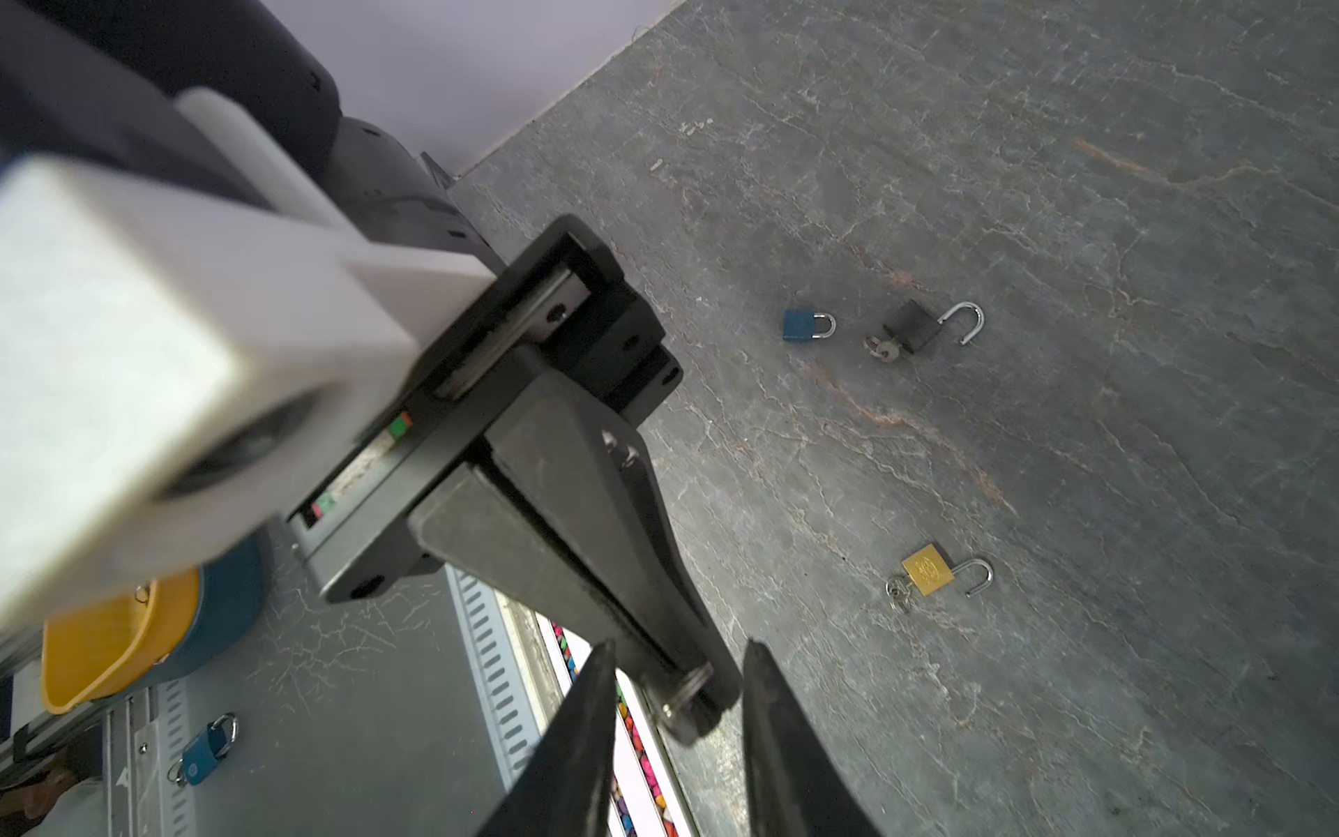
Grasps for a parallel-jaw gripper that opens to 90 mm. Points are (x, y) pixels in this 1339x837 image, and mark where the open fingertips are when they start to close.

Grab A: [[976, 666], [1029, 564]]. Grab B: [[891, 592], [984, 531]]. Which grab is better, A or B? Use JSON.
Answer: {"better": "B", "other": "misses"}

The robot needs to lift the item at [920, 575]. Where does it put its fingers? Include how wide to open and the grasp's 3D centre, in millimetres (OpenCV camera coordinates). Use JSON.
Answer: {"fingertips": [[920, 620], [944, 525]], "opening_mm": 63, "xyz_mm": [178, 111, 328]}

